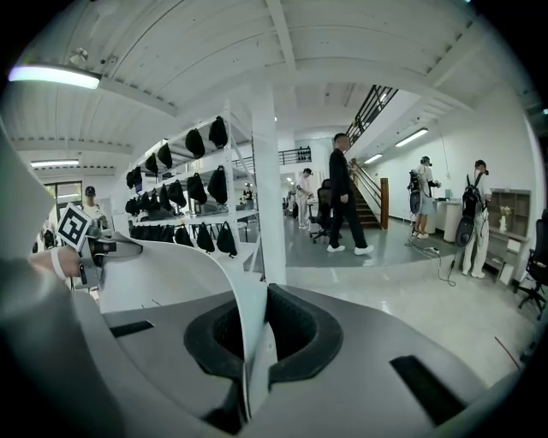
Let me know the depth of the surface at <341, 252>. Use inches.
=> around 70.5 inches
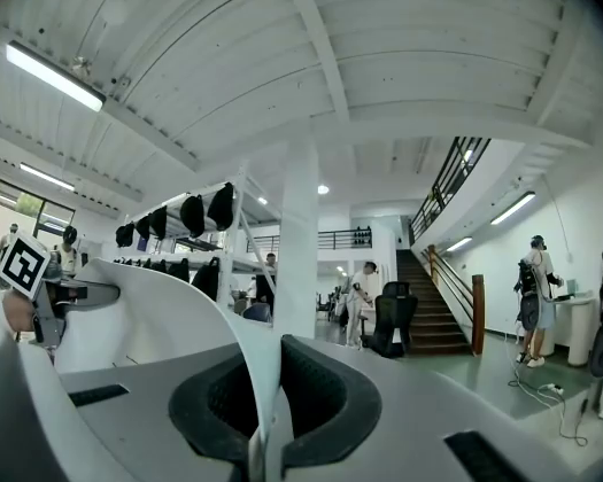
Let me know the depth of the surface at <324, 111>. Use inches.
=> around 56.5 inches
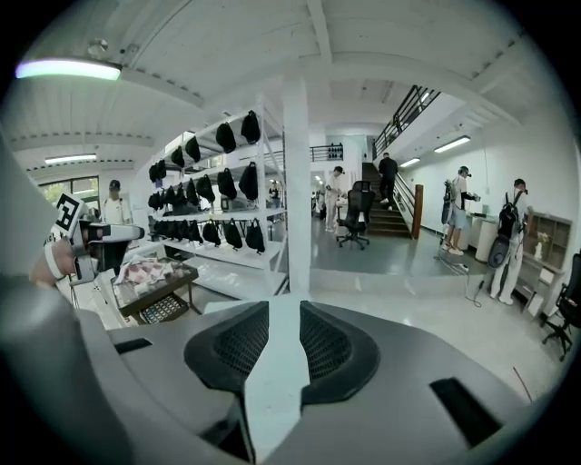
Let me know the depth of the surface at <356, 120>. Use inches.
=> around 183.2 inches
